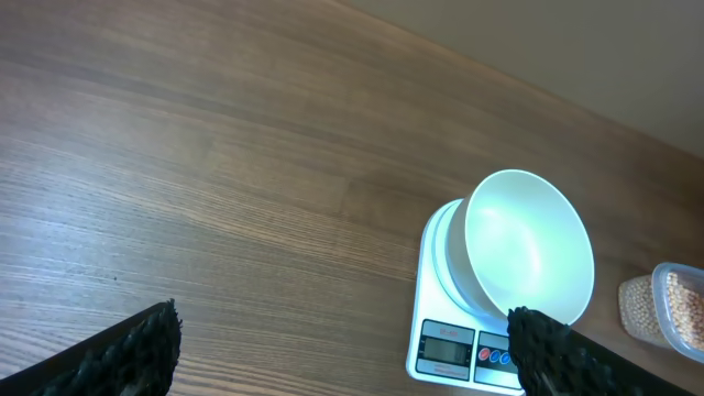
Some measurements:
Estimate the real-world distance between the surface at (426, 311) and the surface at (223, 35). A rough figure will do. ~41 centimeters
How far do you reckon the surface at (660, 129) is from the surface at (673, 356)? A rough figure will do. ~40 centimeters
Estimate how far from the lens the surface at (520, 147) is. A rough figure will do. ~55 centimeters
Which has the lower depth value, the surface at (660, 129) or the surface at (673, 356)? the surface at (673, 356)
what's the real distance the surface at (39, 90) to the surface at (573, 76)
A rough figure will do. ~72 centimeters
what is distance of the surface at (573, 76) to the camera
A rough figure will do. ~58 centimeters
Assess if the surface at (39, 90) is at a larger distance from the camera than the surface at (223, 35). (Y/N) N
